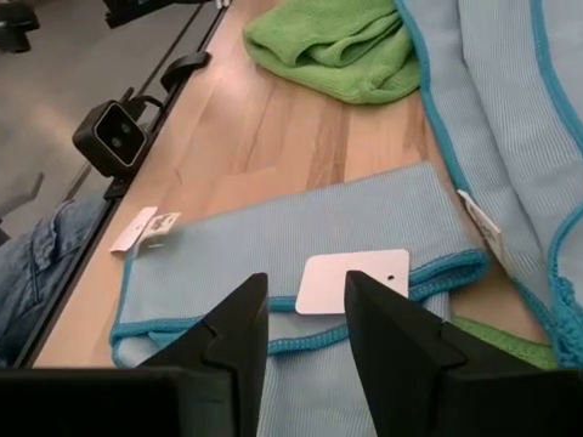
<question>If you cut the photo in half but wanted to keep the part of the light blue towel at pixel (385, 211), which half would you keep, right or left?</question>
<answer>Right</answer>
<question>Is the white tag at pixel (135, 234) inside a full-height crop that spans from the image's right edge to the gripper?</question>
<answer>No</answer>
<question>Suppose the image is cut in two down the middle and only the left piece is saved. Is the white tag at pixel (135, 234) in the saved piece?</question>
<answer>Yes</answer>
